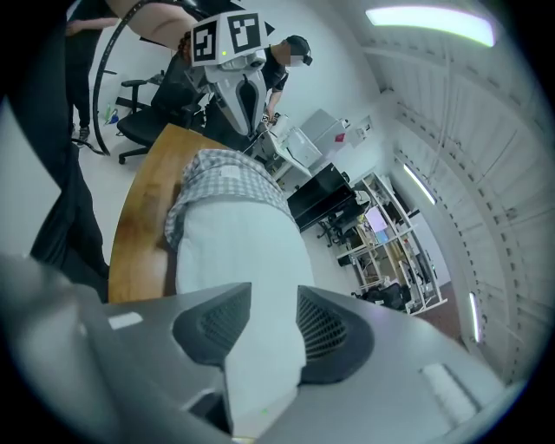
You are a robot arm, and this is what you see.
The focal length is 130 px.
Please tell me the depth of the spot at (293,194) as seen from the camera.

Around 5.9 feet

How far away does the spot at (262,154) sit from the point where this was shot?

Around 7.0 feet

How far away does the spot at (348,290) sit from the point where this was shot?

Around 7.3 feet

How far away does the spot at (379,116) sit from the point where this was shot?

Around 5.4 feet

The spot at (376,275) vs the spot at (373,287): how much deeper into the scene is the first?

Around 1.6 feet

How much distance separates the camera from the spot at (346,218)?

Around 7.0 feet

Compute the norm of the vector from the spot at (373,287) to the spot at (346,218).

Around 5.0 feet

